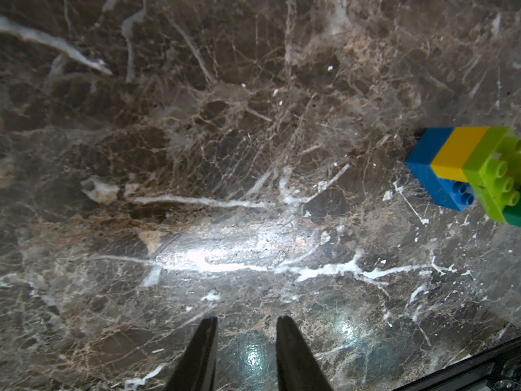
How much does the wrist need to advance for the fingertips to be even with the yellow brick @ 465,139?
9.2 centimetres
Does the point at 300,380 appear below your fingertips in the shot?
yes
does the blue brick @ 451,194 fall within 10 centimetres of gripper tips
no
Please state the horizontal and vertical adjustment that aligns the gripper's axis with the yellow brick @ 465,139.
right 14.9 centimetres, up 5.4 centimetres
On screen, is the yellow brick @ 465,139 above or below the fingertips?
above
